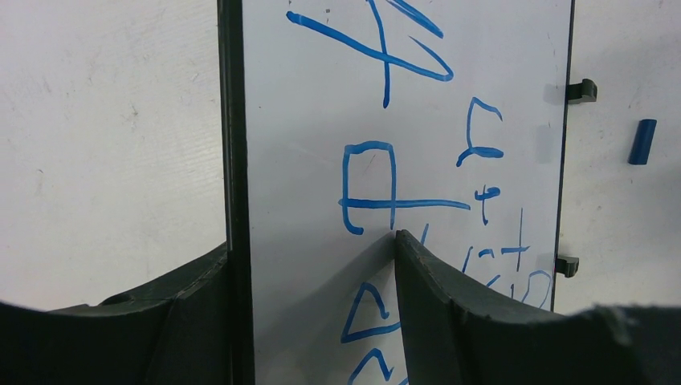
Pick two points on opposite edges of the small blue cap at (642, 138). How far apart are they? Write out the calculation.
Real size ≈ 4.1 cm
Edge pixels: (636, 164), (648, 118)
Size in pixels = √((648 - 636)² + (164 - 118)²) = 48 px
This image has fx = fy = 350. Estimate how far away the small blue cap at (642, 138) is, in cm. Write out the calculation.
Distance from the camera = focal length × real size / size in pixels = 350 × 4.1 / 48 = 29.9 cm
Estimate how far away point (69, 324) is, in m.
0.044
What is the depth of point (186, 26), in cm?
28.6
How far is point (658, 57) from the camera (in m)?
0.308
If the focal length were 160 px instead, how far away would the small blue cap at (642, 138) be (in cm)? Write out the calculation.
Distance from the camera = focal length × real size / size in pixels = 160 × 4.1 / 48 = 13.7 cm
